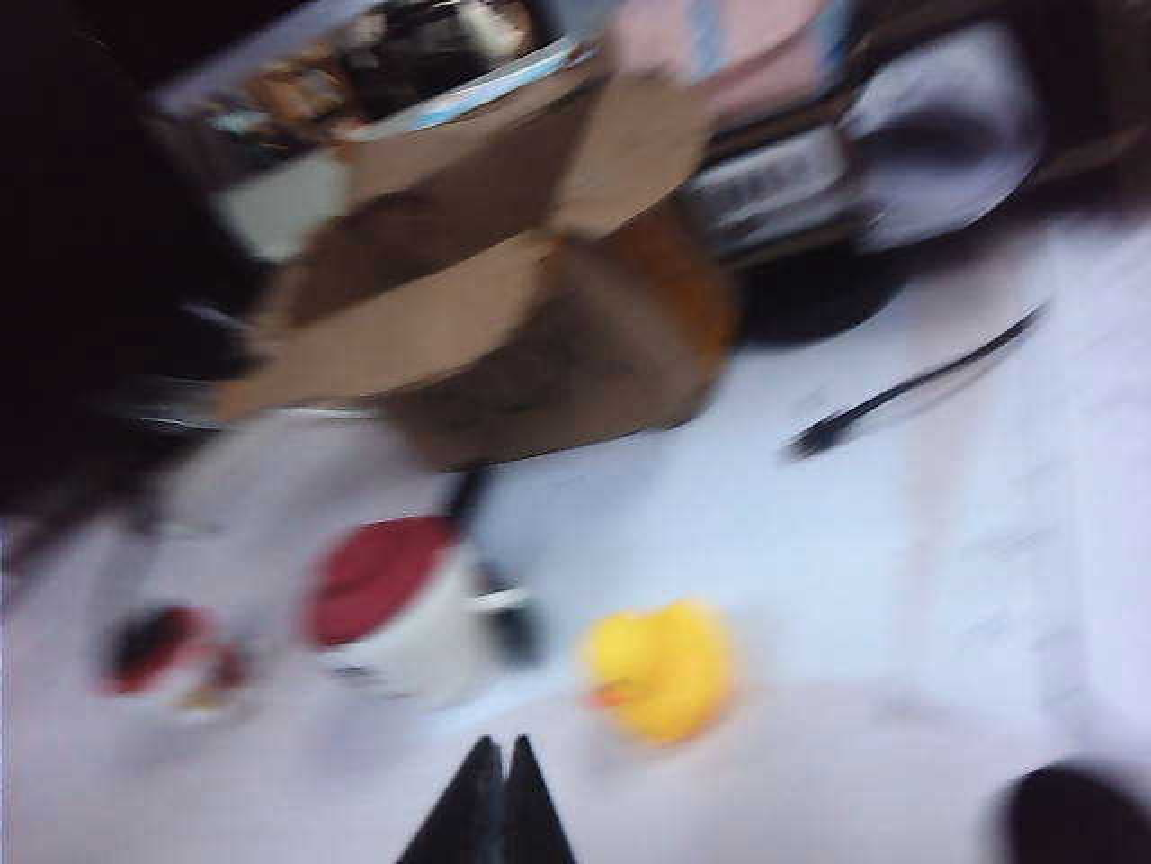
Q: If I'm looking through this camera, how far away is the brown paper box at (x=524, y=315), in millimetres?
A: approx. 323 mm
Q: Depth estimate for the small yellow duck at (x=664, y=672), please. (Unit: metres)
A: approx. 0.263 m
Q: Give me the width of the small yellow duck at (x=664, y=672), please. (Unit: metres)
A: approx. 0.052 m
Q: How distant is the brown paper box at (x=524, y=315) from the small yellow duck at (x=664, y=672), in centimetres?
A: approx. 14.5 cm
